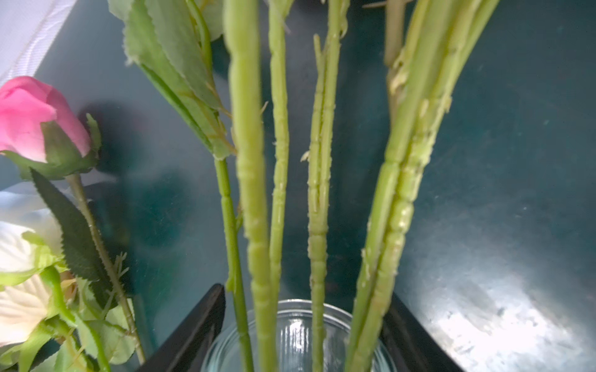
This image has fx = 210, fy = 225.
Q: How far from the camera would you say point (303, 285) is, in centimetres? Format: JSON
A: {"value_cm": 10.8}
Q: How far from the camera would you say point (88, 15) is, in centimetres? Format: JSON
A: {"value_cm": 14.8}
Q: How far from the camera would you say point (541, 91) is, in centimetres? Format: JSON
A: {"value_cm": 7.2}
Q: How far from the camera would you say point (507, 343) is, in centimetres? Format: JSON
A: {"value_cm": 8.1}
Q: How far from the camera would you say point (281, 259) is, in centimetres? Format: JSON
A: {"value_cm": 11.0}
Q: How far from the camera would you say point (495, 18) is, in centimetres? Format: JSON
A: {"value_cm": 7.4}
